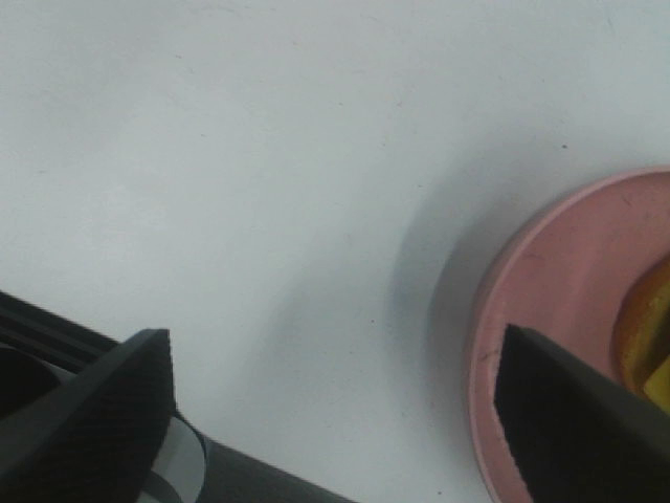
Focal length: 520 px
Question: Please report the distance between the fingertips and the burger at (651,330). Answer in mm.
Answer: 194 mm.

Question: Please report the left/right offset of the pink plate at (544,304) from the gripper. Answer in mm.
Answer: Right by 111 mm.

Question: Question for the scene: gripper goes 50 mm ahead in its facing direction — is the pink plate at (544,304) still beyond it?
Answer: Yes.

